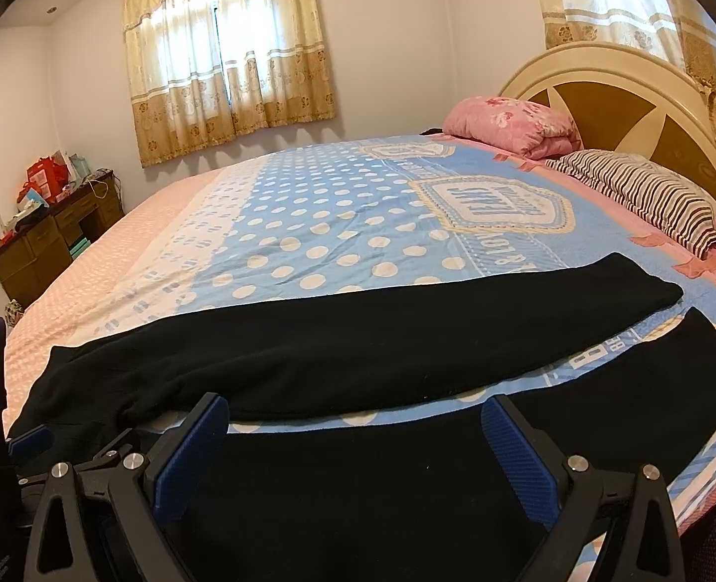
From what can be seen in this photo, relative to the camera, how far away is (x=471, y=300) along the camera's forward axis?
32.4cm

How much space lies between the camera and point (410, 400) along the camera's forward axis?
0.765 feet

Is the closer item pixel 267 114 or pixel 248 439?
pixel 248 439

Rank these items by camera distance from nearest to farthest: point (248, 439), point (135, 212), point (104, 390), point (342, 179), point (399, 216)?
1. point (248, 439)
2. point (104, 390)
3. point (399, 216)
4. point (342, 179)
5. point (135, 212)

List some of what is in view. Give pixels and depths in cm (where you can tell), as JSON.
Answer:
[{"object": "bed", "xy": [331, 224], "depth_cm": 52.8}, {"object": "striped pillow", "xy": [650, 199]}, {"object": "black pants", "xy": [351, 353], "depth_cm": 28.0}]

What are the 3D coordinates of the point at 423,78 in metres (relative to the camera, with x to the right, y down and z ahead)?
(0.481, -1.558, 1.811)

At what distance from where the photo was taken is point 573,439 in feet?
0.56

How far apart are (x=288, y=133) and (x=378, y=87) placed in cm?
73.4

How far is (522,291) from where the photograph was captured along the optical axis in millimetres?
322

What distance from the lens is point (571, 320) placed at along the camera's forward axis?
0.880 ft

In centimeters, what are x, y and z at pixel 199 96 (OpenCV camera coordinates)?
(-111.0, -139.7, 163.2)

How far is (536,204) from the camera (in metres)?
0.55

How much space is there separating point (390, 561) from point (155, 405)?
0.797ft

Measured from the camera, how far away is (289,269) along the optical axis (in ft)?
1.38

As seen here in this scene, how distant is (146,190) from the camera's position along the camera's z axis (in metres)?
1.95

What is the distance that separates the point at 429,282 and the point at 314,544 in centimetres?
30.1

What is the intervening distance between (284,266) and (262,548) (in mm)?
355
